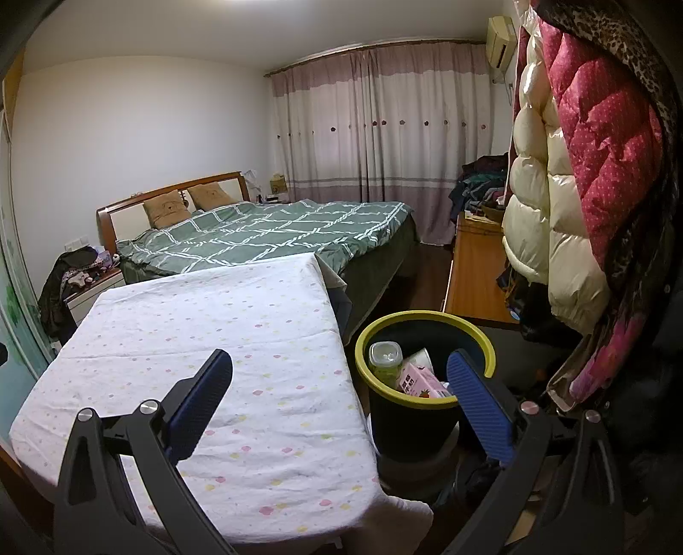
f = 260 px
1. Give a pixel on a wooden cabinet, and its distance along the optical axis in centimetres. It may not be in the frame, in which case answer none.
(474, 273), 92.7 cm
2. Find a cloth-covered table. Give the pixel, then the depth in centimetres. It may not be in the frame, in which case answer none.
(205, 325), 41.7 cm
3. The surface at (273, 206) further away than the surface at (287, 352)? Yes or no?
Yes
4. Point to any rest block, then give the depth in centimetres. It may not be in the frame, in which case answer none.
none
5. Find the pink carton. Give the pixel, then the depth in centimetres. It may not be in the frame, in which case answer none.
(421, 381), 37.6 cm
